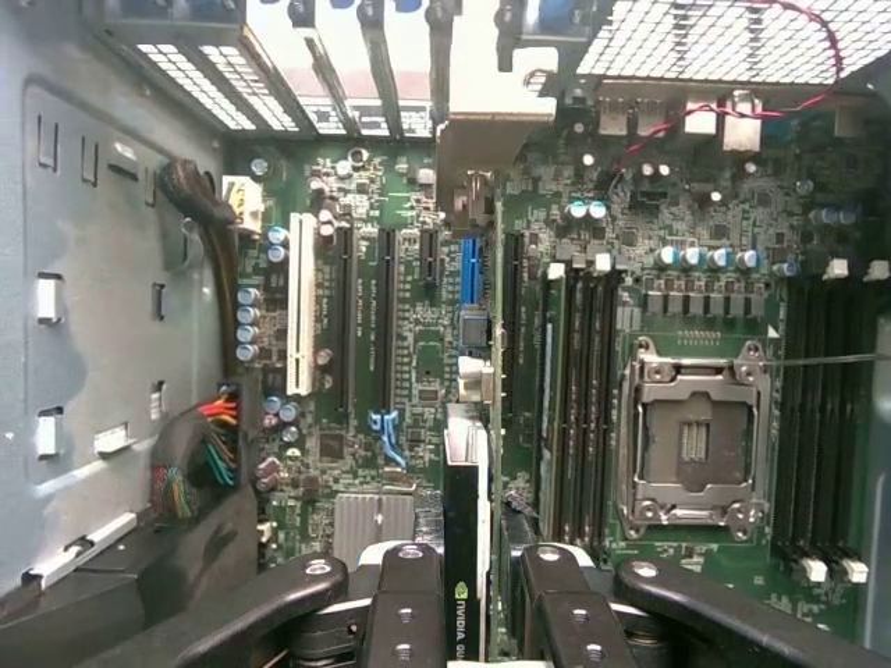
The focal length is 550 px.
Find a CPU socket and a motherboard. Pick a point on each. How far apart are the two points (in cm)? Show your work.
CPU socket: at (691, 437), depth: about 27.4 cm
Motherboard: at (375, 362), depth: about 27.1 cm
Difference across the image: about 16.3 cm
Depth difference = 27.4 - 27.1 = 0.3 cm
Straight-line distance = sqrt(difference across the image^2 + depth difference^2) = sqrt(16.3^2 + 0.3^2) = 16.3 cm
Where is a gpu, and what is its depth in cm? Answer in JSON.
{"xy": [468, 543], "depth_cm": 12.6}
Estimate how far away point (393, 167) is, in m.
0.27
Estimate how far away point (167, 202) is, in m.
0.22
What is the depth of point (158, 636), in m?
0.08
